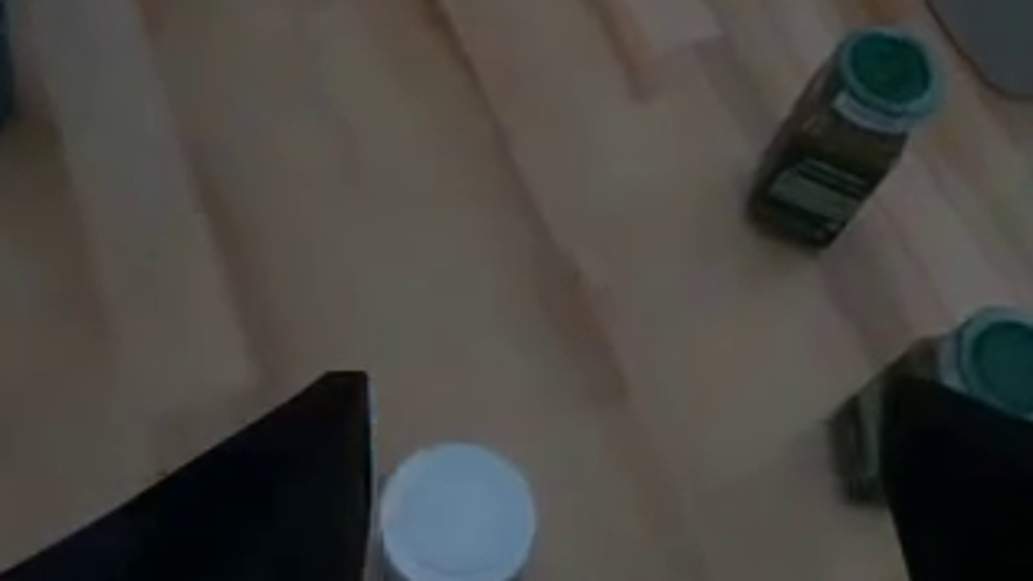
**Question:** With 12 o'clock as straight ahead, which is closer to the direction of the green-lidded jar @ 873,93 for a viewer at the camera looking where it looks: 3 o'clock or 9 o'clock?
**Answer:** 3 o'clock

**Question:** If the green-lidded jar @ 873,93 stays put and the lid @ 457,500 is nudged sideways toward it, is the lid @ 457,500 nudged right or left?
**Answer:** Right

